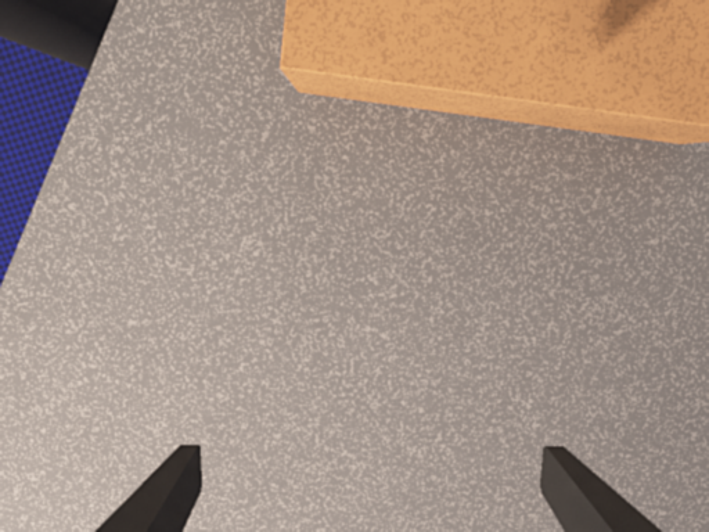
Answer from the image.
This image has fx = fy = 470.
What's the as-the-crow-flies distance from point [29, 293] to the box @ [513, 60]?
a) 0.592 m
b) 0.097 m
c) 0.324 m
d) 0.177 m
Answer:
c)
Compare point [132, 262] with the box @ [513, 60]: which one is closer to the camera?
a) the box @ [513, 60]
b) point [132, 262]
Answer:
a)
Looking at this photo, is point [434, 74] or point [637, 428] farther from where the picture was taken?
a) point [637, 428]
b) point [434, 74]
Answer:
a)
Who's closer to the camera, point [398, 24] or point [637, 297]?
a) point [637, 297]
b) point [398, 24]
Answer:
b)
Estimate the camera's range to point [29, 293].
a) 0.441 m
b) 0.312 m
Answer:
b)
Work out how far point [683, 495] is from the camera's viewpoint.
a) 0.160 m
b) 0.333 m
c) 0.037 m
d) 0.077 m
Answer:
b)
